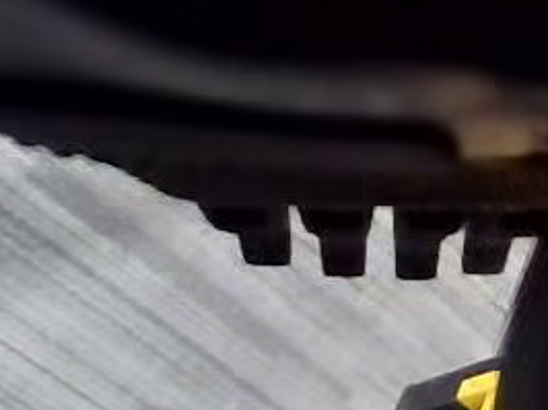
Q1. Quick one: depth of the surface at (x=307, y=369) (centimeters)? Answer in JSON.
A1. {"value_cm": 70.9}

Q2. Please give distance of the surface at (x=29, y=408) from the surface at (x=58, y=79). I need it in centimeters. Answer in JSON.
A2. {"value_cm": 59.4}

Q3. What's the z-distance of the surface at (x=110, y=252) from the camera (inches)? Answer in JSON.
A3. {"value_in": 26.5}

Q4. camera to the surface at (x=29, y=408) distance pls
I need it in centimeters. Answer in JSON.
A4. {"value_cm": 58.1}

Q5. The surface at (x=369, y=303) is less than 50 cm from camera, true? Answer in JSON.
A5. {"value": false}

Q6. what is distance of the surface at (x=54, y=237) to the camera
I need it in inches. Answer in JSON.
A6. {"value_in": 25.8}

